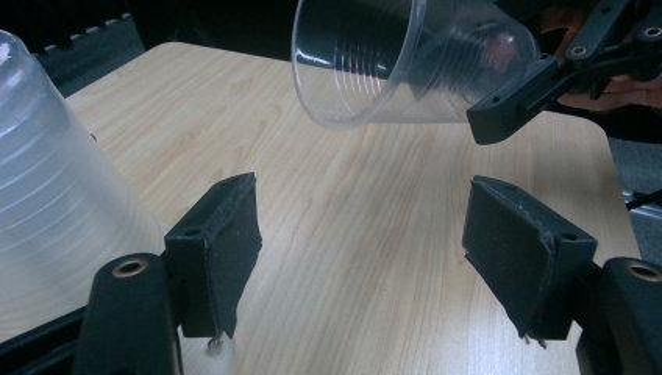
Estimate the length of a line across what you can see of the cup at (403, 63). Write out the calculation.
True size ≈ 10.0 cm
Opposite edges: (292, 63), (530, 63)
Size in the image = 530 − 292 = 238 px
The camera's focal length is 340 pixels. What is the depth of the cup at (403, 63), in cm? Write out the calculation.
Distance from the camera = focal length × true size ÷ size in the image = 340 × 10.0 ÷ 238 = 14.3 cm
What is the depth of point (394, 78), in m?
0.102
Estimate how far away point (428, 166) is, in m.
0.324
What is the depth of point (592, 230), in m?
0.271
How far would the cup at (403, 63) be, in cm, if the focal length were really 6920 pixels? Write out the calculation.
Distance from the camera = focal length × true size ÷ size in the image = 6920 × 10.0 ÷ 238 = 290.8 cm
